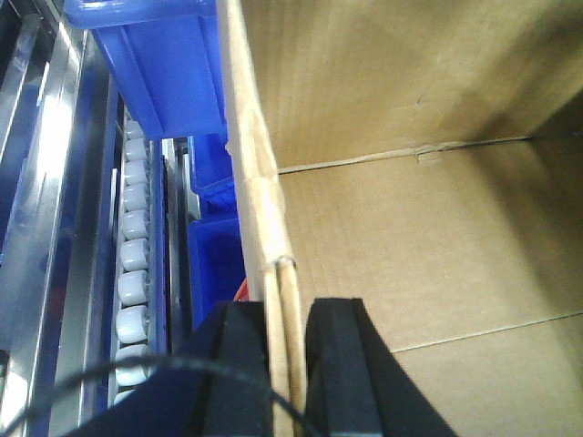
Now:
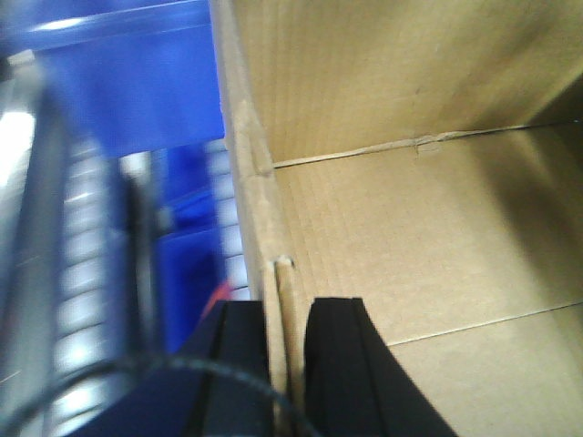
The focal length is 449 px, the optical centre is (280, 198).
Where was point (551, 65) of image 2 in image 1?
out of view
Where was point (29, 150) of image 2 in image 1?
[72, 135]
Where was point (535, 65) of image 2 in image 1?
out of view
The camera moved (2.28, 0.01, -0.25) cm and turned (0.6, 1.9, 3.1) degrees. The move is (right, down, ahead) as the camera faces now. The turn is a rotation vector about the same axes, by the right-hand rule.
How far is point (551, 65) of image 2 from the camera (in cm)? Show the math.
In image 1: out of view, so can't triangulate
Depth by eye ≈ 31.2 cm
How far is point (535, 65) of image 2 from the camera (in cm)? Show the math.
In image 1: out of view, so can't triangulate
Depth by eye ≈ 31.0 cm
